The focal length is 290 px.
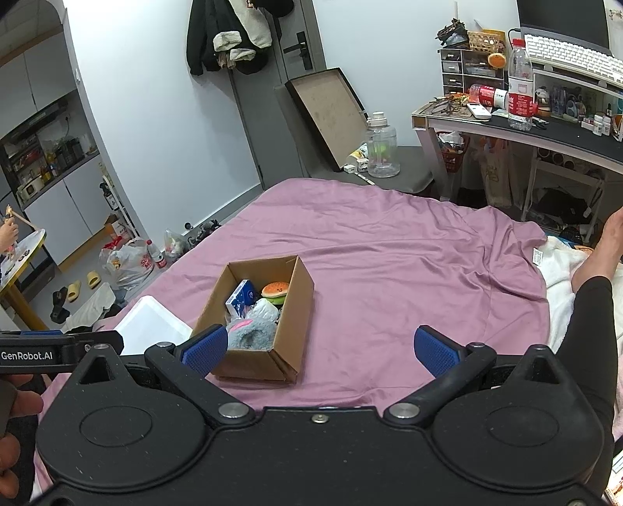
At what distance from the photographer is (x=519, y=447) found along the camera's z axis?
3.8 cm

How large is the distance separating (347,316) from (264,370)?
0.17m

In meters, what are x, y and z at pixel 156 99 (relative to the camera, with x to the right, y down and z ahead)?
(-0.898, -0.867, 1.232)

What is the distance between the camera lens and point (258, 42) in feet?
3.65

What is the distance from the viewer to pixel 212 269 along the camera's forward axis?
69.2cm

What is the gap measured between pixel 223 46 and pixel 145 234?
1.11 m

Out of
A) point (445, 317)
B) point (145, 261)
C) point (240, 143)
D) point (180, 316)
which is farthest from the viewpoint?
point (240, 143)

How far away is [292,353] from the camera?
0.39m

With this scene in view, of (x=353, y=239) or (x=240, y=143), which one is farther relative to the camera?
(x=240, y=143)

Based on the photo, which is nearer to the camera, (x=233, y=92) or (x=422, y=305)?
(x=422, y=305)

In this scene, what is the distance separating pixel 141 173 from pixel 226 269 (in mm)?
1230

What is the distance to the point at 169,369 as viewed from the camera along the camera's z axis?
0.07 metres

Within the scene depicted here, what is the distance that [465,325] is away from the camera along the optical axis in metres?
0.42

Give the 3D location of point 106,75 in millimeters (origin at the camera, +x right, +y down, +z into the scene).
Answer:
(-1091, -926, 946)

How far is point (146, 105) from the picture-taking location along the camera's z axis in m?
1.20

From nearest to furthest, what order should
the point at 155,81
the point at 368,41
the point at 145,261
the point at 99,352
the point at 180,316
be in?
the point at 99,352, the point at 180,316, the point at 368,41, the point at 155,81, the point at 145,261

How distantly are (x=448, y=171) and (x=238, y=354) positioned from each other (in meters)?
0.86

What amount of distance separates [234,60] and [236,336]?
1.38 m

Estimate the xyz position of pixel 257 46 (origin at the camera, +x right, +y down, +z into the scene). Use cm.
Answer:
(-31.1, -103.4, 112.8)

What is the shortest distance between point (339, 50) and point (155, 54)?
100.4cm

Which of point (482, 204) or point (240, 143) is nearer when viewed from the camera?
point (482, 204)

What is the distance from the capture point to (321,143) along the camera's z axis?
1022 millimetres

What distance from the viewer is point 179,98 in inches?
52.59
